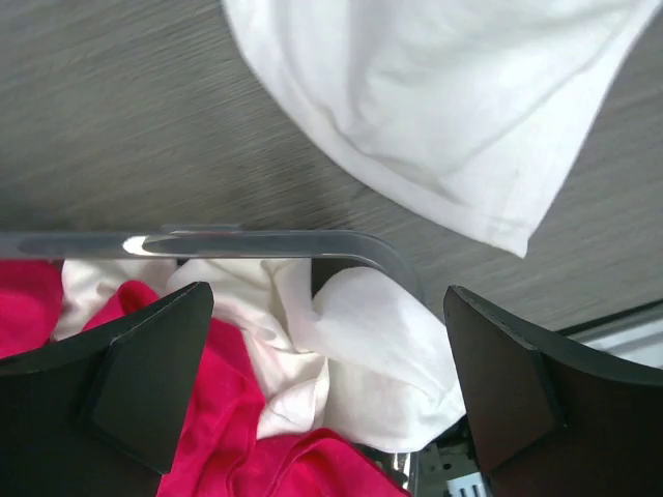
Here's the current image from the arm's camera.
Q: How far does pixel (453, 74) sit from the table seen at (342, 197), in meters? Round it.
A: Around 0.10 m
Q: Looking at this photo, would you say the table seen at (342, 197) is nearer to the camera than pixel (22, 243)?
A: Nope
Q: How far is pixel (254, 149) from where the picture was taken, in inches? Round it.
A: Around 11 in
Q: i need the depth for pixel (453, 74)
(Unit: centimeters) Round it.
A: Around 23 cm
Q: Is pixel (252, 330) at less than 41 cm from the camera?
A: Yep
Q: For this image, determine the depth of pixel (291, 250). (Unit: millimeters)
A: Around 258 mm
